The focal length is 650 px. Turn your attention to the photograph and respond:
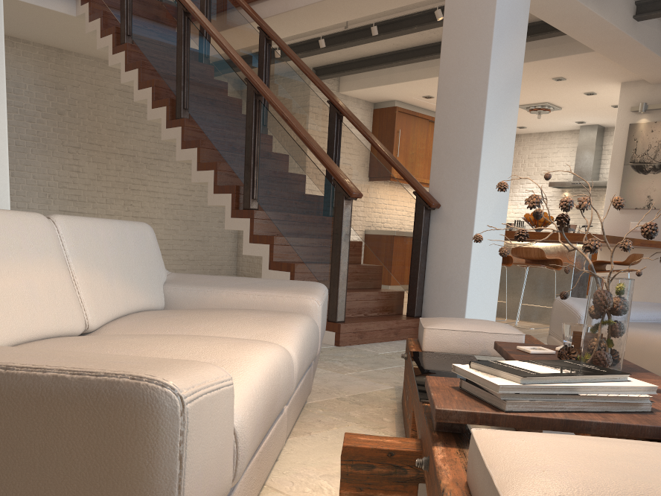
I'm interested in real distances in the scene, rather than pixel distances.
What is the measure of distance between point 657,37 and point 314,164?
14.1ft

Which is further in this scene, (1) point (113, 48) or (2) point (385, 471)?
(1) point (113, 48)

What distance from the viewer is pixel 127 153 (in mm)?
9273

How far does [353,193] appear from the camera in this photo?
444 cm

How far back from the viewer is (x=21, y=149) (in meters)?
8.28

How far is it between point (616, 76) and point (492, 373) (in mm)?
7721

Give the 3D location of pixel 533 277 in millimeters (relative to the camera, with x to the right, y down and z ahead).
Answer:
(2106, 310, 6820)

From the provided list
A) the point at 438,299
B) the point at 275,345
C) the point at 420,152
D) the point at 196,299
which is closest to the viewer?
the point at 275,345

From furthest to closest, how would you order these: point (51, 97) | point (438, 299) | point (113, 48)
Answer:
point (51, 97), point (113, 48), point (438, 299)

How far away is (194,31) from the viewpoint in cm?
585

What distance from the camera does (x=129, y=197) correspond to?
366 inches

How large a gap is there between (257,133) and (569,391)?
4.15 meters

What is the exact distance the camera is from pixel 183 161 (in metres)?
5.93

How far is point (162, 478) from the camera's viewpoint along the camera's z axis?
88 centimetres

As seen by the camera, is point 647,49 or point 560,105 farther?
point 560,105

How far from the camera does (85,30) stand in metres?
7.17

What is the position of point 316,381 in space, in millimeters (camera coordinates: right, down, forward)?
(-71, 685, 3296)

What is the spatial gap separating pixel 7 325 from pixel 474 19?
4.26 m

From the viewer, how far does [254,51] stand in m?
6.71

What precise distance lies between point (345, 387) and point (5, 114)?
1.87m

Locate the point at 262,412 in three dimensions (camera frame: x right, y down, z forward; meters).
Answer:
(-0.16, 0.37, 1.44)

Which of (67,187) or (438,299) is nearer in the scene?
(438,299)

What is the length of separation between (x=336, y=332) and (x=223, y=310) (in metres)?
2.12
